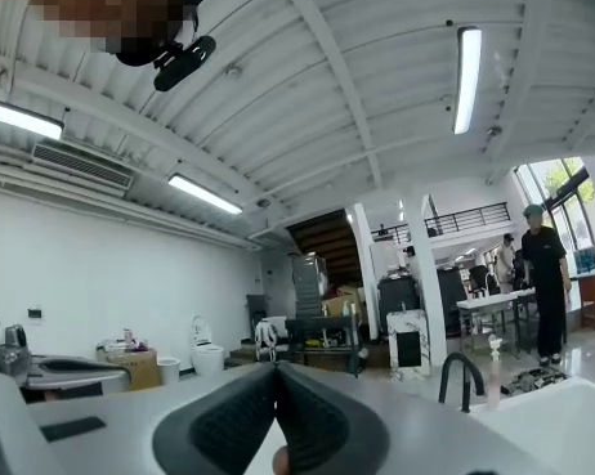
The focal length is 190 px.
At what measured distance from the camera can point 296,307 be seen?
3479 millimetres

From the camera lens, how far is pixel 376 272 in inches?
159.99

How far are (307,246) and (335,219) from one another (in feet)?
3.135

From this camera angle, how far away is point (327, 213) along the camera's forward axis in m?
3.661

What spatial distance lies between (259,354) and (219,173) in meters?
2.752

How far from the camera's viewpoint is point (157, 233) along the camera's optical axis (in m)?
2.819

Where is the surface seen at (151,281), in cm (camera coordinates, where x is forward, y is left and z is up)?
(248.0, 227.6, -62.1)

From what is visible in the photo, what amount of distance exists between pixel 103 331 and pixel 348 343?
3681 mm

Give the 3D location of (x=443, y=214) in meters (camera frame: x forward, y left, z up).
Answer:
(7.572, -6.340, 1.180)

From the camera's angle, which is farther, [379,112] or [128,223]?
[128,223]

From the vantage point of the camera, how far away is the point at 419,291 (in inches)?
111.70

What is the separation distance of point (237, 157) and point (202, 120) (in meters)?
0.666

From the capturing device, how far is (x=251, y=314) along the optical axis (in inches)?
160.44

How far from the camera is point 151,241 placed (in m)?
2.677

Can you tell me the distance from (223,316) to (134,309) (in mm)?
1771

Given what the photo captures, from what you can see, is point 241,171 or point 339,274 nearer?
point 241,171

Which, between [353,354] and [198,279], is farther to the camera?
[198,279]

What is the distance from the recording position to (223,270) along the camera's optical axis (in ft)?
12.858

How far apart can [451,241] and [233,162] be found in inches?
330.34

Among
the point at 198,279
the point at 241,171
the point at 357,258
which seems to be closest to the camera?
the point at 241,171

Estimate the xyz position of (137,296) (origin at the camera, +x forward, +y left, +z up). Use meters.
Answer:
(2.199, 2.347, -0.800)

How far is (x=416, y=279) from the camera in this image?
2961 millimetres

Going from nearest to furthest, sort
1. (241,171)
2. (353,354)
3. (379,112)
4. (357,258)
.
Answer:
(379,112) < (353,354) < (241,171) < (357,258)
